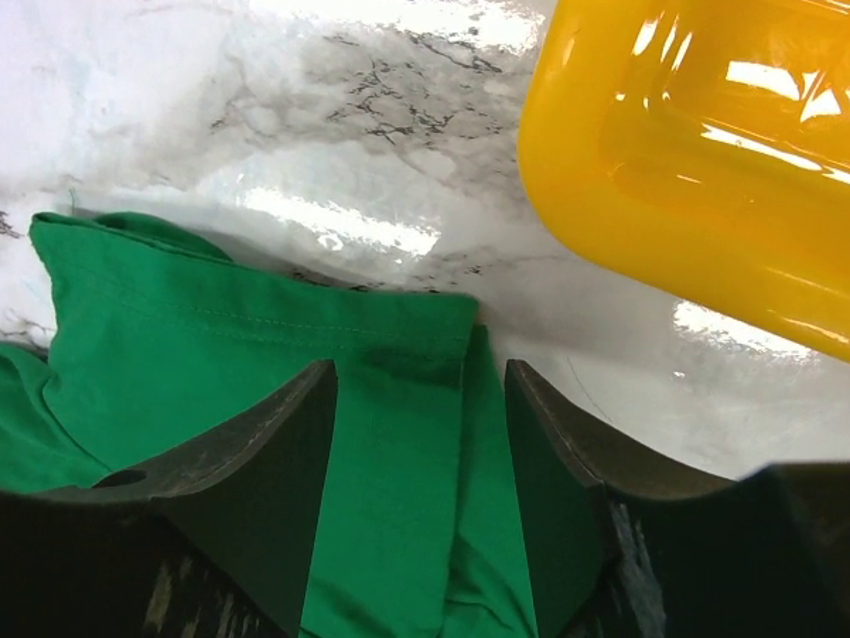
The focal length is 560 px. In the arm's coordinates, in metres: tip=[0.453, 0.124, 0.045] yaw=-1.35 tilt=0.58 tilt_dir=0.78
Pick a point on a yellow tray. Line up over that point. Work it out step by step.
Yellow tray: at (720, 171)
Spot straight below the gripper: (439, 347)
Error right in the image ≈ 0.067 m
Error up in the image ≈ 0.054 m
Image right, in the arm's axes = (cos(yaw), sin(yaw)) = (cos(-1.35), sin(-1.35)) = (0.219, -0.976)
Image up, in the arm's axes = (-sin(yaw), cos(yaw)) = (0.976, 0.219)
Move = error right × image right + error up × image up = 0.067 × (0.219, -0.976) + 0.054 × (0.976, 0.219) = (0.067, -0.054) m
Target = tip + move = (0.453, 0.124) + (0.067, -0.054) = (0.520, 0.070) m
Length of the move = √(0.067² + (-0.054)²) = 0.086 m
Lined up before the move (within 0.02 m)? 0.086 ≥ 0.02, so no
